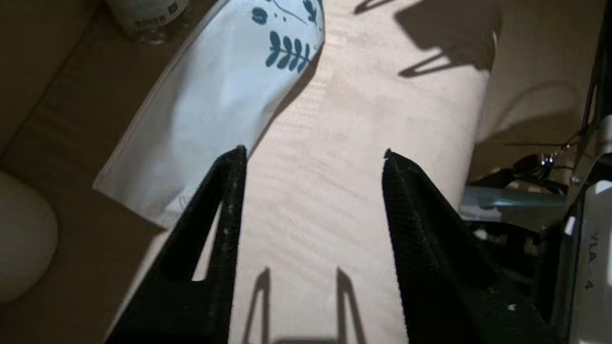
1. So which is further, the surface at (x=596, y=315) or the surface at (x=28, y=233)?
The surface at (x=596, y=315).
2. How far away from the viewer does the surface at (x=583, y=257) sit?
0.431 metres.
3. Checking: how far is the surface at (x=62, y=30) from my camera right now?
0.327 metres.
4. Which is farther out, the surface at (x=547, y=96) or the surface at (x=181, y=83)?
The surface at (x=547, y=96).
